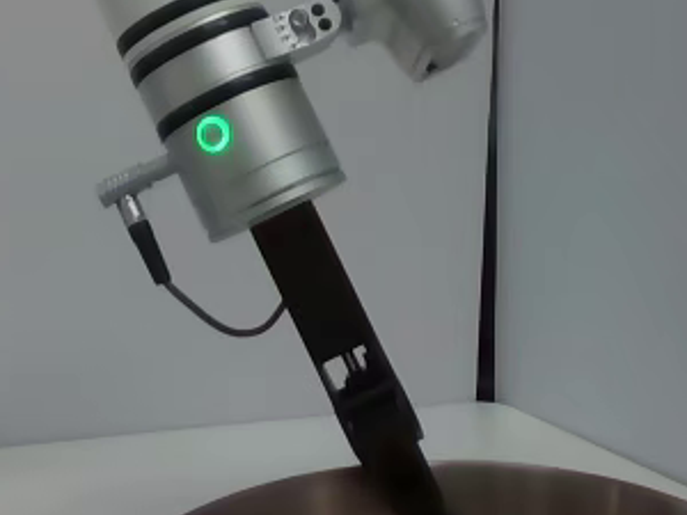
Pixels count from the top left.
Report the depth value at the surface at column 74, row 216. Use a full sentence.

In this image, the depth of the surface at column 74, row 216 is roughly 0.904 m.

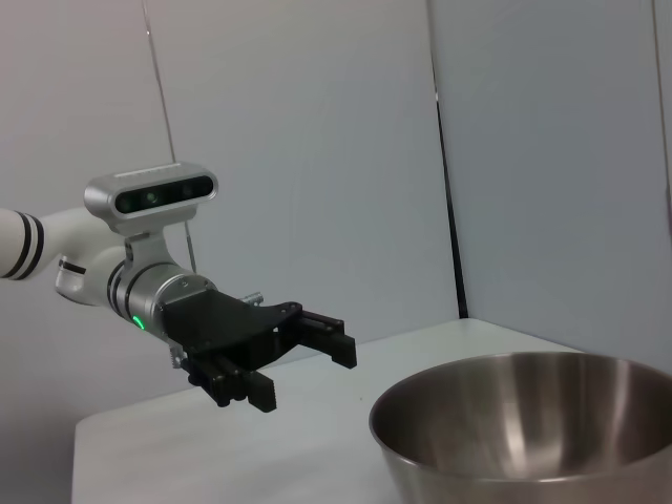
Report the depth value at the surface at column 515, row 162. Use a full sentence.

In this image, the depth of the surface at column 515, row 162 is roughly 0.855 m.

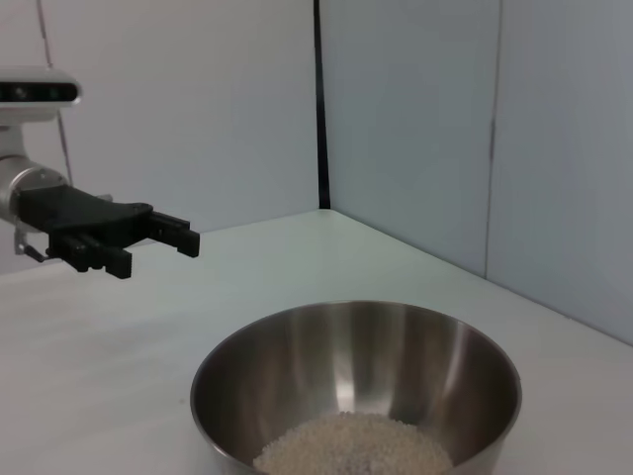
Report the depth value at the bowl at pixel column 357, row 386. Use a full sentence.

In this image, the depth of the bowl at pixel column 357, row 386 is roughly 0.512 m.

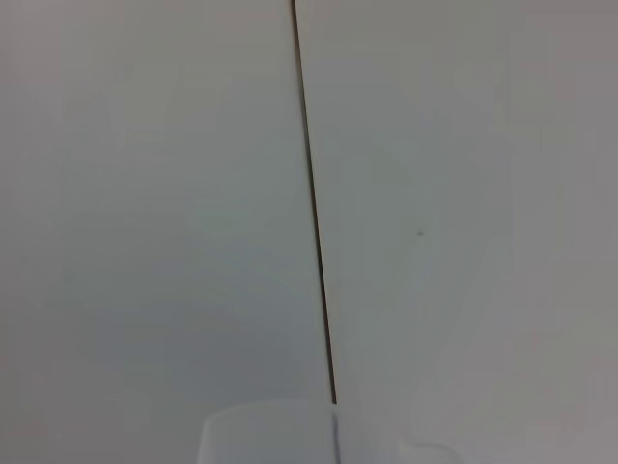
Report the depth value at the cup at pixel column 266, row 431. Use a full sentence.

In this image, the depth of the cup at pixel column 266, row 431 is roughly 0.443 m.

